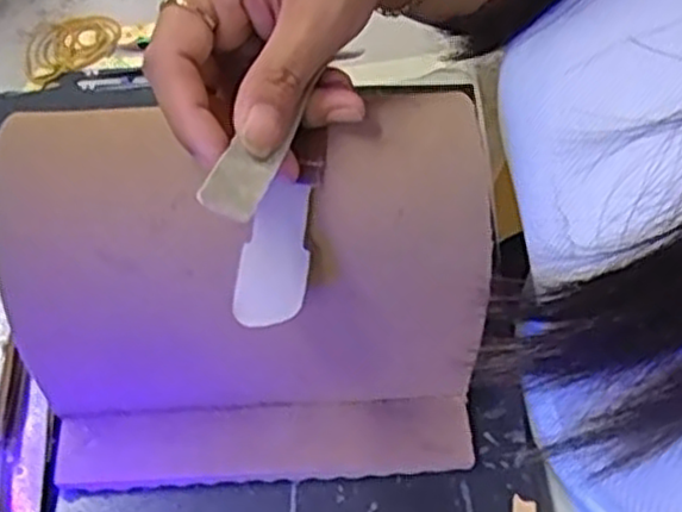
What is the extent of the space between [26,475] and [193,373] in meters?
0.084

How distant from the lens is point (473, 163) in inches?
12.50

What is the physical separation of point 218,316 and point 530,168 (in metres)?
0.135

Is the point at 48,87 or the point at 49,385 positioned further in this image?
the point at 48,87

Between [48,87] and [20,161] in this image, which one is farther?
[48,87]

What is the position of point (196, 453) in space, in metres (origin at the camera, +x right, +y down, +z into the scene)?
(-0.064, 0.088, 0.376)

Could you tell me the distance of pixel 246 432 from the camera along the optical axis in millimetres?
380

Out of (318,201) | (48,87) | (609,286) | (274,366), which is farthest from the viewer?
(48,87)

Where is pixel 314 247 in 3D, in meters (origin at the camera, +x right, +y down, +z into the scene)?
(-0.010, -0.003, 0.313)

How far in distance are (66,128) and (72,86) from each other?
0.798 feet

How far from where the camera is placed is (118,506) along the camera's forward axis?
371mm

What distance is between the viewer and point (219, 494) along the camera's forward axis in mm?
372

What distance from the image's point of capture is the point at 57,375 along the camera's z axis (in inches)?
14.24

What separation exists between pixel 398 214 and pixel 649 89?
104 millimetres

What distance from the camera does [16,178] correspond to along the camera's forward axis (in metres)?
0.317

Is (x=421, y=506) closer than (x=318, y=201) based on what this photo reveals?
No

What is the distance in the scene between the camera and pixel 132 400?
374mm

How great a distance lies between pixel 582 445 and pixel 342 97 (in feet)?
0.487

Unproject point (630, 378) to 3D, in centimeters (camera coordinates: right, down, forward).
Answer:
(7.7, 3.3, 22.0)

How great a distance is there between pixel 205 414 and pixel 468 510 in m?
0.126

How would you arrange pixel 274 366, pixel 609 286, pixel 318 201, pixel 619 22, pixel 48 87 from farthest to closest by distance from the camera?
pixel 48 87
pixel 274 366
pixel 318 201
pixel 619 22
pixel 609 286

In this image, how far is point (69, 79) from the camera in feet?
1.841

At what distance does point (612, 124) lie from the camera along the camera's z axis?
259 mm
